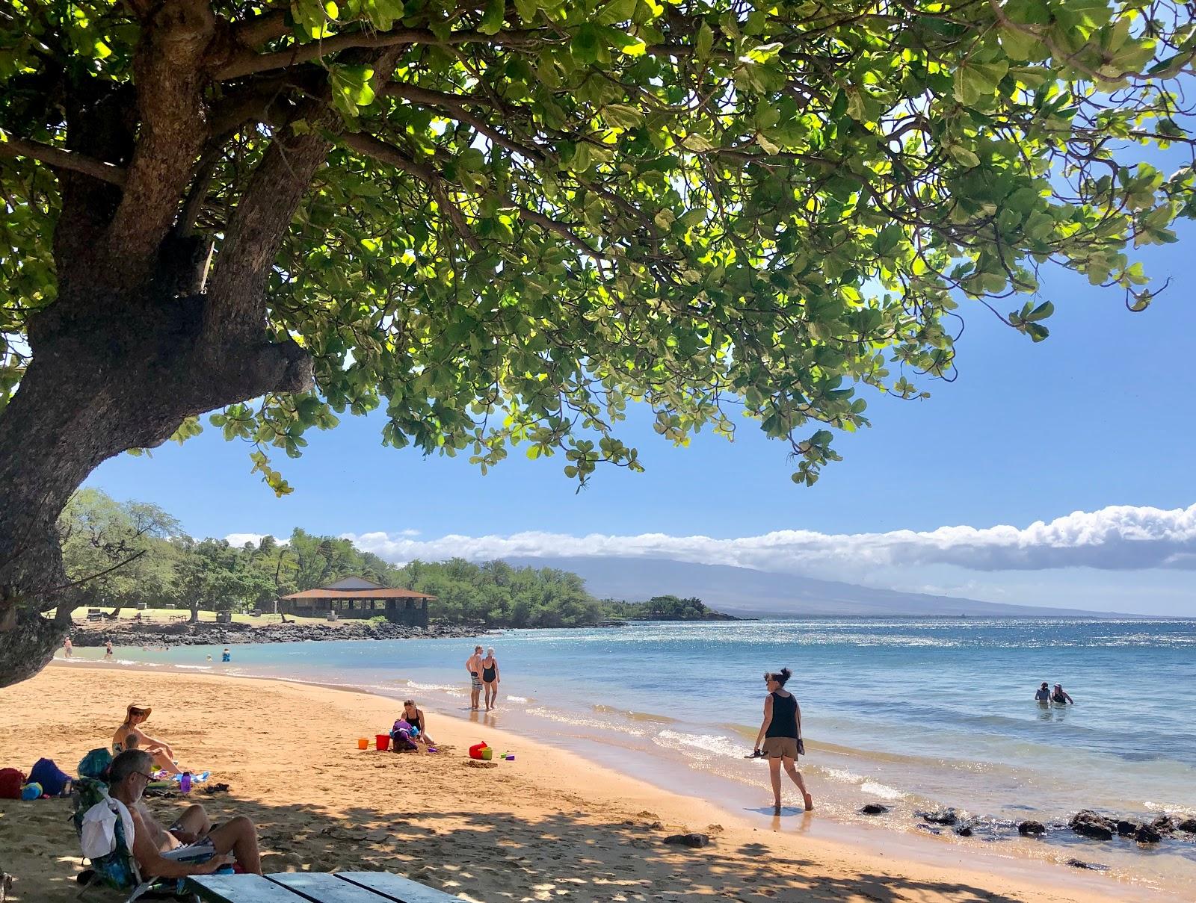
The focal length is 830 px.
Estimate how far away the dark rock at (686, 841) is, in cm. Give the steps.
Endpoints: (662, 841), (709, 841)
Physical span ≈ 41.2 cm
Span in the image = 709 - 662 = 47 px
Distance = focal length × physical span / span in the image = 830 × 41.2 / 47 = 727.6 cm
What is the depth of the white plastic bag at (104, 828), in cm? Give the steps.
Endpoints: (105, 795), (105, 856)
Physical span ≈ 30.7 cm
Span in the image = 856 - 795 = 61 px
Distance = focal length × physical span / span in the image = 830 × 30.7 / 61 = 417.7 cm
